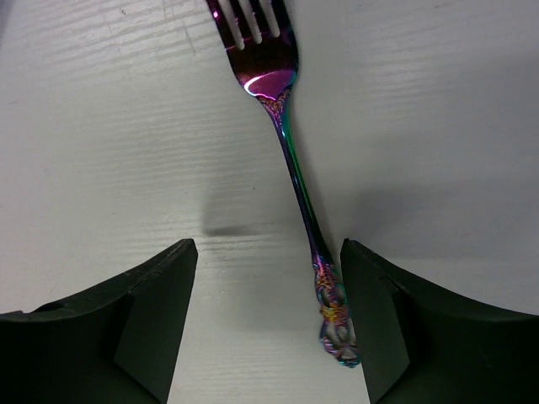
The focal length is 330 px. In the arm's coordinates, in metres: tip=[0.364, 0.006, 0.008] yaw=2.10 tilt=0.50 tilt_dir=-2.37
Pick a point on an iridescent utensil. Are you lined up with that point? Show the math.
Iridescent utensil: pixel (264, 66)
Spot straight below the gripper: (268, 240)
Offset right in the picture: about 0.000 m
Offset up in the picture: about 0.075 m
Picture right, in the arm's axes = (cos(yaw), sin(yaw)) = (cos(2.10), sin(2.10)) = (-0.505, 0.863)
Picture up, in the arm's axes = (-sin(yaw), cos(yaw)) = (-0.863, -0.505)
Move = offset right * picture right + offset up * picture up = 0.000 * (-0.505, 0.863) + 0.075 * (-0.863, -0.505) = (-0.065, -0.038) m
New position = tip + move = (0.364, 0.006) + (-0.065, -0.038) = (0.299, -0.032) m
Distance to move = sqrt((-0.065)^2 + (-0.038)^2) = 0.075 m
Lined up (within 0.02 m)? 0.075 >= 0.02, so no
